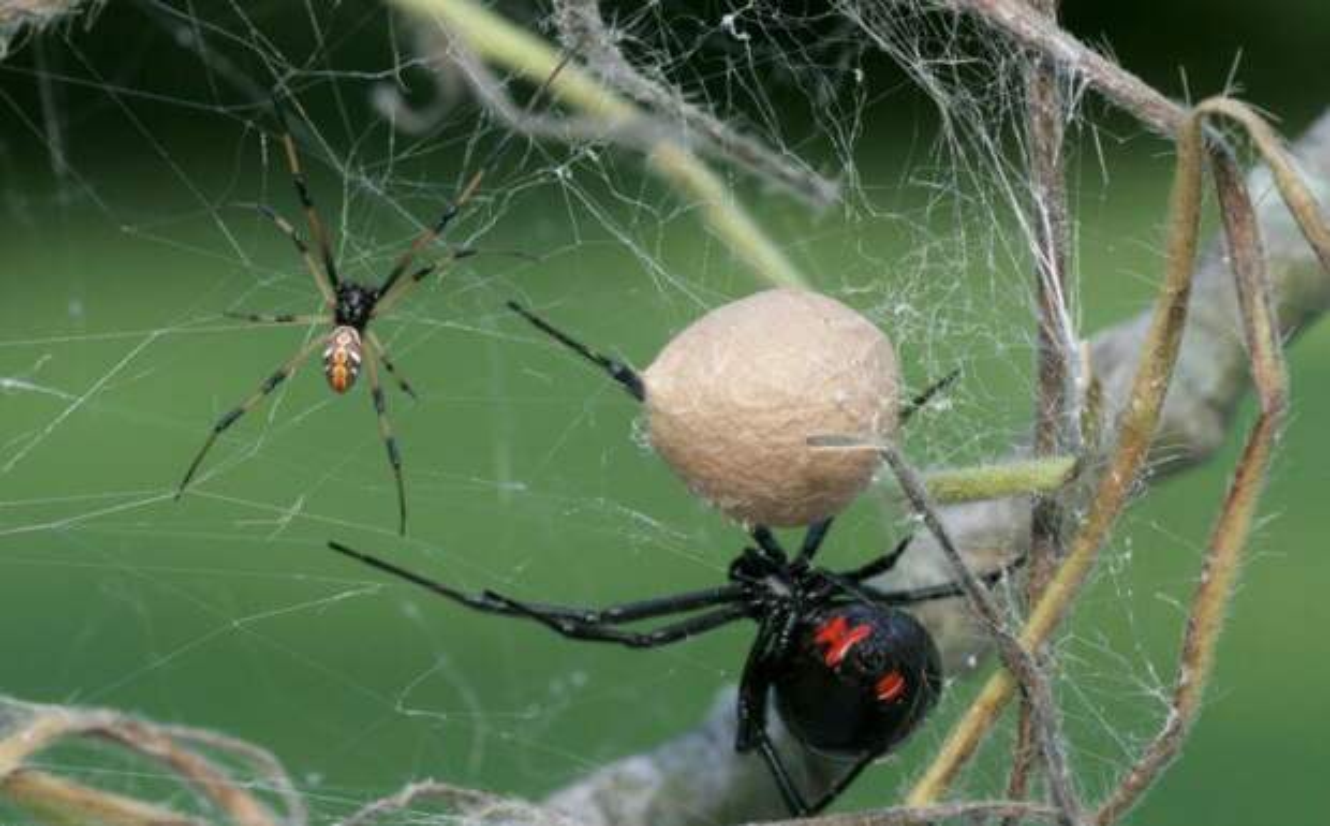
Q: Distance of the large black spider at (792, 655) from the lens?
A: approximately 0.157m
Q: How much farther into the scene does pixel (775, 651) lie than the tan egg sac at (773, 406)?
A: approximately 0.025m
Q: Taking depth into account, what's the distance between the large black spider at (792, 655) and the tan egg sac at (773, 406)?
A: approximately 0.027m
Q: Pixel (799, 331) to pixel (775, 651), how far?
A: approximately 0.029m
